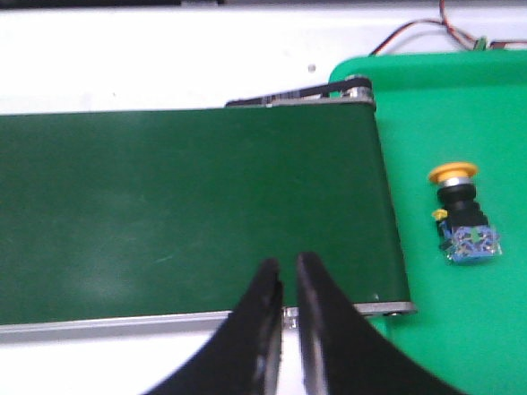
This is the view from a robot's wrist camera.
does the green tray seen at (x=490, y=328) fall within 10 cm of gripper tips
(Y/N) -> N
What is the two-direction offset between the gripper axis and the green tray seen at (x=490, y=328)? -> right by 14.6 cm; down by 15.1 cm
